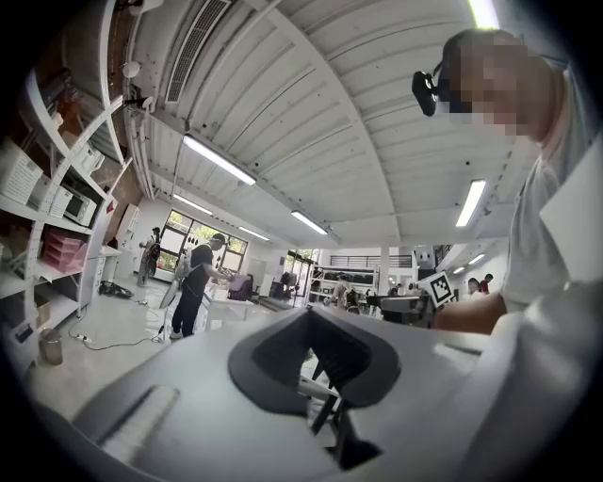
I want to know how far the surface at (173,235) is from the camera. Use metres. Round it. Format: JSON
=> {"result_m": 4.18}
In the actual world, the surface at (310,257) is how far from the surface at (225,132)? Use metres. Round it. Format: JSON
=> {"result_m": 4.82}
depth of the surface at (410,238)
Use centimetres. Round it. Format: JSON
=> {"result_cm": 348}
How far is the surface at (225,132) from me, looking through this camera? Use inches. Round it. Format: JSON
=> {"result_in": 64}
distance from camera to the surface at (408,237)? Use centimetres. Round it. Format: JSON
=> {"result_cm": 352}
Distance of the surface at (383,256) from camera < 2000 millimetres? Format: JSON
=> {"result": false}
